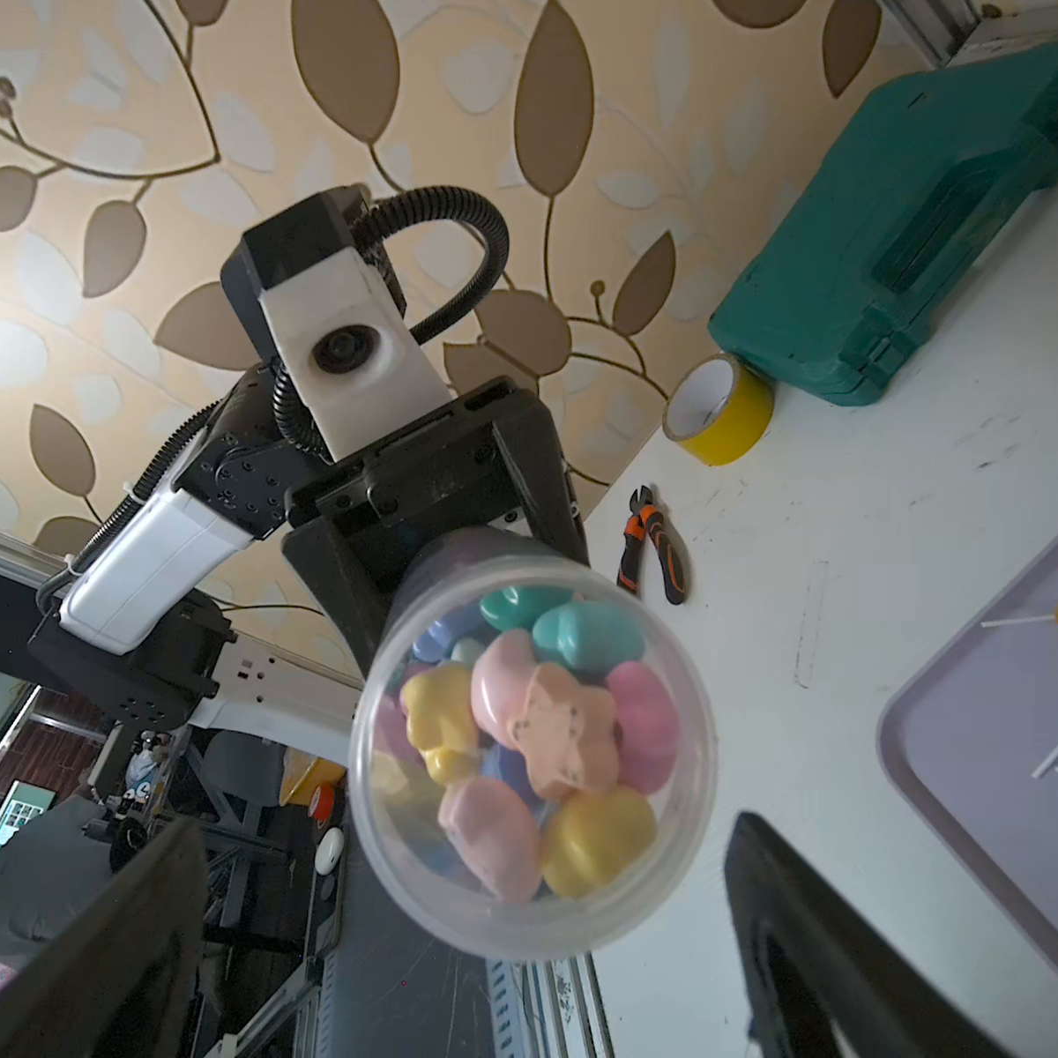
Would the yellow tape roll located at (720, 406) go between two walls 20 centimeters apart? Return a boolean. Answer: True
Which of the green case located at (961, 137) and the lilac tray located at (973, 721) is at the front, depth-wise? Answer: The lilac tray.
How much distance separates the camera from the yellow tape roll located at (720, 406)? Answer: 22.6 inches.
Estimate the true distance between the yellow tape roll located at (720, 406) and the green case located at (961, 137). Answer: 9.4 inches.
